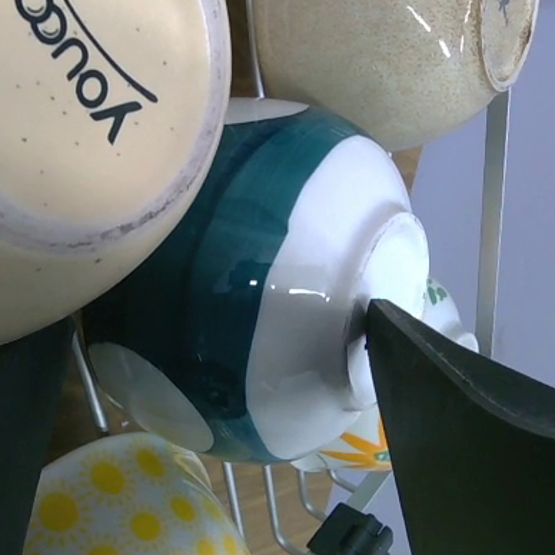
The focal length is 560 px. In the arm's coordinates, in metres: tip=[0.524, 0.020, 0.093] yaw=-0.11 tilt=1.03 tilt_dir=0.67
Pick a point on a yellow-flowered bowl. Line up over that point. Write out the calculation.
Yellow-flowered bowl: at (133, 515)
Spot straight below the gripper: (215, 313)
Error right in the image: about -0.023 m
Error up in the image: about -0.053 m
Image right, in the arm's axes = (cos(yaw), sin(yaw)) = (cos(-0.11), sin(-0.11)) = (0.994, -0.110)
Image up, in the arm's axes = (-sin(yaw), cos(yaw)) = (0.110, 0.994)
Move = error right * image right + error up * image up = -0.023 * (0.994, -0.110) + (-0.053) * (0.110, 0.994) = (-0.029, -0.050) m
Target = tip + move = (0.524, 0.020) + (-0.029, -0.050) = (0.495, -0.030) m
Distance to move = sqrt((-0.029)^2 + (-0.050)^2) = 0.058 m
Already lined up (within 0.02 m)? 0.058 >= 0.02, so no
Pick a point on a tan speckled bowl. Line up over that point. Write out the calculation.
Tan speckled bowl: at (378, 7)
Spot straight below the gripper: (215, 313)
Error right in the image: about 0.062 m
Error up in the image: about 0.082 m
Image right, in the arm's axes = (cos(yaw), sin(yaw)) = (cos(-0.11), sin(-0.11)) = (0.994, -0.110)
Image up, in the arm's axes = (-sin(yaw), cos(yaw)) = (0.110, 0.994)
Move = error right * image right + error up * image up = 0.062 * (0.994, -0.110) + 0.082 * (0.110, 0.994) = (0.071, 0.075) m
Target = tip + move = (0.524, 0.020) + (0.071, 0.075) = (0.595, 0.095) m
Distance to move = sqrt(0.071^2 + 0.075^2) = 0.103 m
Already lined up (within 0.02 m)? 0.103 >= 0.02, so no
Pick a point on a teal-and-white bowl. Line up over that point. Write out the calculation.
Teal-and-white bowl: at (235, 279)
Spot straight below the gripper: (215, 313)
Error right in the image: about -0.009 m (measured parallel to the ground, though from here the point appears right of the landing spot)
Error up in the image: about 0.014 m
Image right, in the arm's axes = (cos(yaw), sin(yaw)) = (cos(-0.11), sin(-0.11)) = (0.994, -0.110)
Image up, in the arm's axes = (-sin(yaw), cos(yaw)) = (0.110, 0.994)
Move = error right * image right + error up * image up = -0.009 * (0.994, -0.110) + 0.014 * (0.110, 0.994) = (-0.007, 0.015) m
Target = tip + move = (0.524, 0.020) + (-0.007, 0.015) = (0.517, 0.035) m
Distance to move = sqrt((-0.007)^2 + 0.015^2) = 0.017 m
Already lined up (within 0.02 m)? 0.017 < 0.02, so yes
